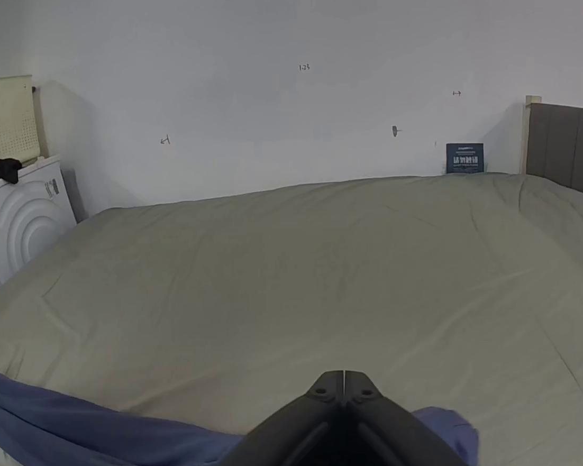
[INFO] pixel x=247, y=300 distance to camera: 50 cm
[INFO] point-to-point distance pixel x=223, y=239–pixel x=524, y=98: 130 cm
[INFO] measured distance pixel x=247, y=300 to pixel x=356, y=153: 84 cm
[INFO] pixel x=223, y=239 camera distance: 75 cm
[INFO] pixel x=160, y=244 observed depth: 79 cm
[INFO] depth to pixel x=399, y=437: 6 cm
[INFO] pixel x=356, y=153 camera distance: 115 cm
